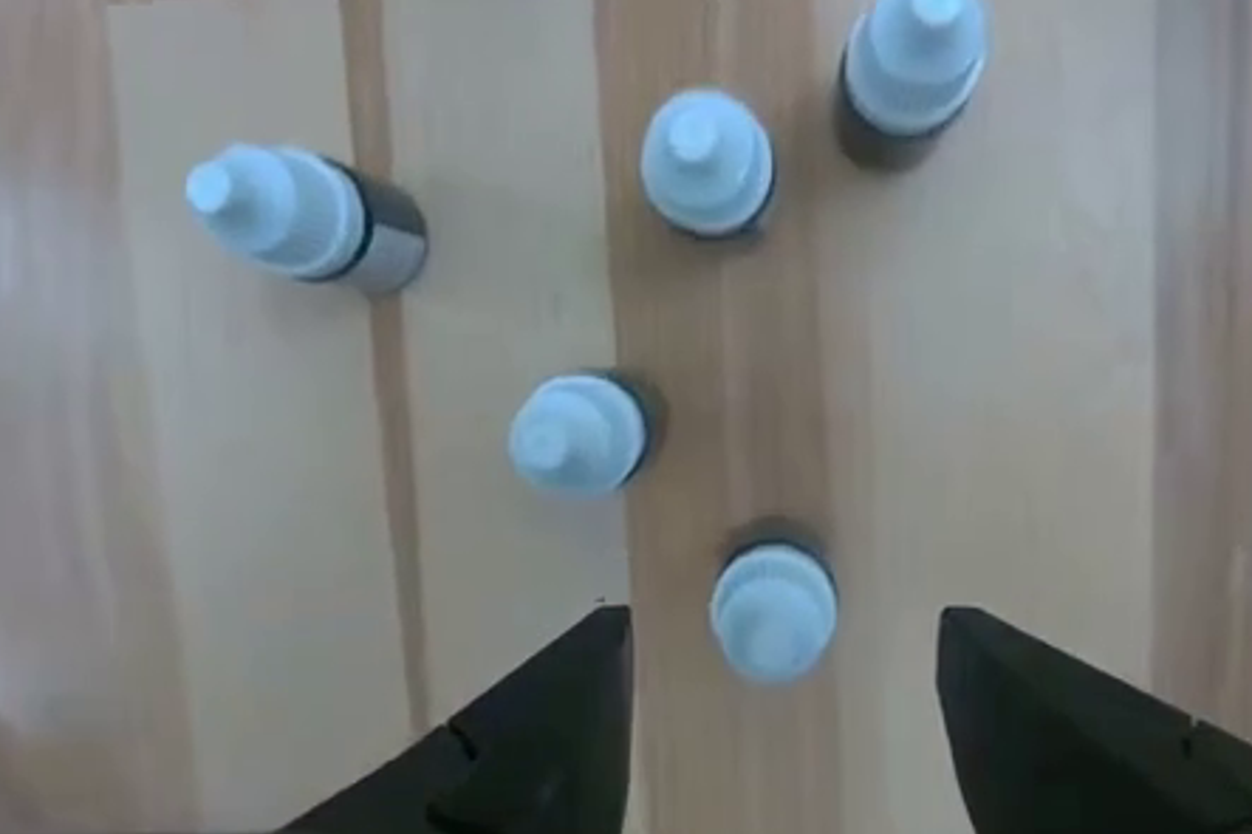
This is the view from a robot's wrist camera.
Camera distance of the white-capped bottle located at [577, 436], in centimetres? Answer in JSON.
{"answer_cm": 11.7}
I'd like to know the width of the small bottle located at [295, 213]. [centimetres] Answer in JSON.
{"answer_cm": 1.7}
please estimate depth for the white cap located at [705, 156]
[centimetres] Answer in JSON.
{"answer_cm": 11.0}
gripper aperture needed for the white cap located at [705, 156], in centimetres? Answer in JSON.
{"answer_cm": 1.8}
Estimate the true distance between the small bottle located at [295, 213] and the white cap located at [705, 156]. [centimetres] Answer in JSON.
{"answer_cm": 5.6}
